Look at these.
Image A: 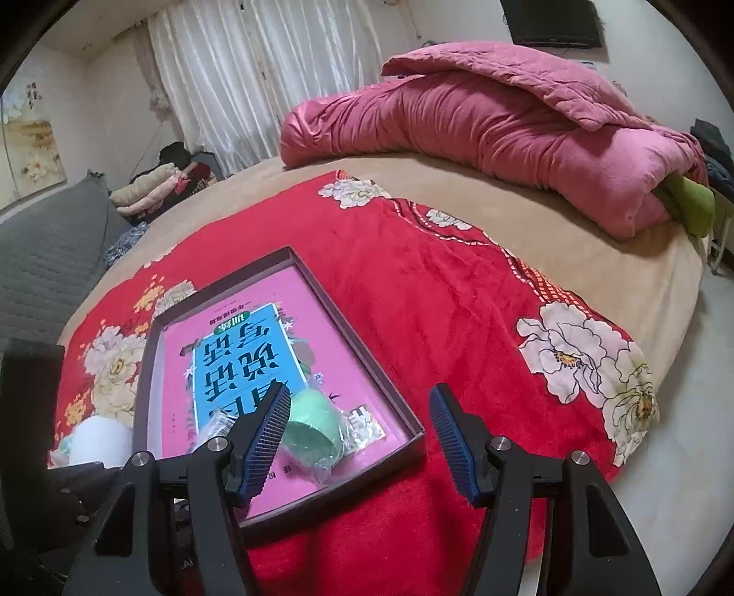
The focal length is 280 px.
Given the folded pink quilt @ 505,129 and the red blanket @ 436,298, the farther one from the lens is the folded pink quilt.
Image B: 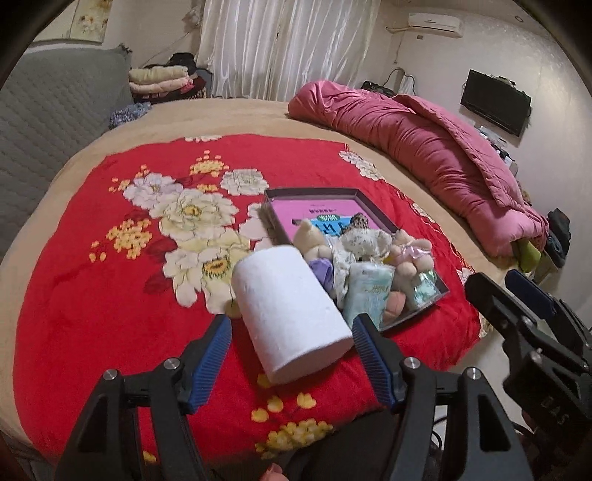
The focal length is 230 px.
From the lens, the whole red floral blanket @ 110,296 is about 229 mm away.
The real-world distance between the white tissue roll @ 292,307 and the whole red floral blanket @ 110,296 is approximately 247 mm.
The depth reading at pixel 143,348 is 201 mm.
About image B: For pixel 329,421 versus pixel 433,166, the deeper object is pixel 433,166.
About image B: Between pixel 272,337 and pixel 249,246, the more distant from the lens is pixel 249,246.
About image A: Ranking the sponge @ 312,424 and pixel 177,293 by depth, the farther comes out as pixel 177,293.
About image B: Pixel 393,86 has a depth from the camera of 2585 mm.
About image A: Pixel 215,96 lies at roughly 1753 mm from the camera.
